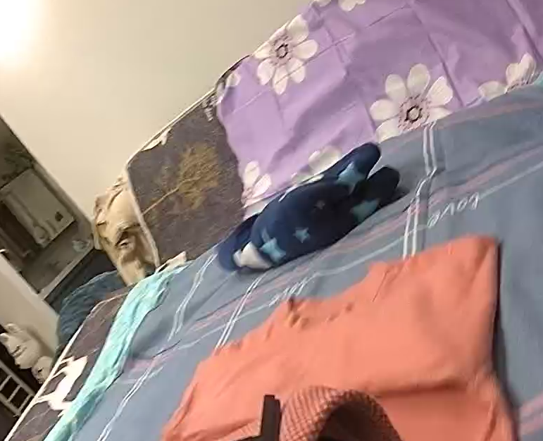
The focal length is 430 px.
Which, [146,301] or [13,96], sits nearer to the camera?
[146,301]

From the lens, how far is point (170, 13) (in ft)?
4.93

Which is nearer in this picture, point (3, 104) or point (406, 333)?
point (406, 333)

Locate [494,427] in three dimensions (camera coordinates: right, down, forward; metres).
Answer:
(0.132, 0.117, 0.208)

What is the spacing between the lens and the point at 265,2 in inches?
53.37

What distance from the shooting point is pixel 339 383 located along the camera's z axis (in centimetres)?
35.7

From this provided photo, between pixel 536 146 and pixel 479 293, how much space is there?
24.7cm

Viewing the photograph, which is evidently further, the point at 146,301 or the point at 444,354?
the point at 146,301

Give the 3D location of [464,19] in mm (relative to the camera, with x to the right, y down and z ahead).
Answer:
(490, -551, 969)

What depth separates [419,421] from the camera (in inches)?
10.24

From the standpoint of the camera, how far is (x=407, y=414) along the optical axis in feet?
0.90

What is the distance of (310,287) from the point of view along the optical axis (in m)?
0.55

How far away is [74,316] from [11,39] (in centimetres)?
149.8

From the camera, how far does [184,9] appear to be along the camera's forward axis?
4.846ft

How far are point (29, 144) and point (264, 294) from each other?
6.695ft

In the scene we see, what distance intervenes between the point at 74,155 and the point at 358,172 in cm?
177.9

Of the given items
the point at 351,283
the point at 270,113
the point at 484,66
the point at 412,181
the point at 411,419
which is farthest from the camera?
the point at 270,113

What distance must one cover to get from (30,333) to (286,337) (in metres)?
3.50

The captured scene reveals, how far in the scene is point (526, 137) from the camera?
24.06 inches

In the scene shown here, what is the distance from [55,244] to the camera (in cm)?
411.8

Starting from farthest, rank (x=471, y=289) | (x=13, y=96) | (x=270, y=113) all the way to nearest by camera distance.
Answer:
1. (x=13, y=96)
2. (x=270, y=113)
3. (x=471, y=289)

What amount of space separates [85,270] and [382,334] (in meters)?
3.57

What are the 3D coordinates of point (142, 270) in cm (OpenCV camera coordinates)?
(-51.8, 18.8, 167.5)
